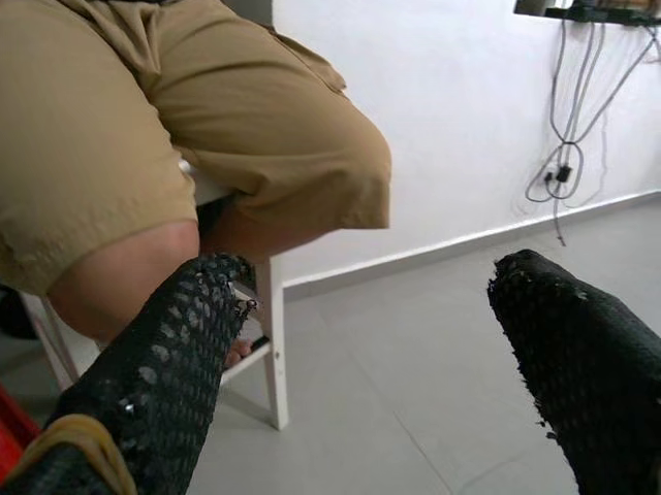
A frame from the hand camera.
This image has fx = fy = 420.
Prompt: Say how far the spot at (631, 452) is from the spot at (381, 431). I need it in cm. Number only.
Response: 101.4

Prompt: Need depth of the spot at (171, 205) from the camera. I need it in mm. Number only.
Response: 329

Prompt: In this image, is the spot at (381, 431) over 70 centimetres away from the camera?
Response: Yes.

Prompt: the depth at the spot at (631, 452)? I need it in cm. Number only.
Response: 6.0

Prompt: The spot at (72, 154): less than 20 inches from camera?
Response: Yes.

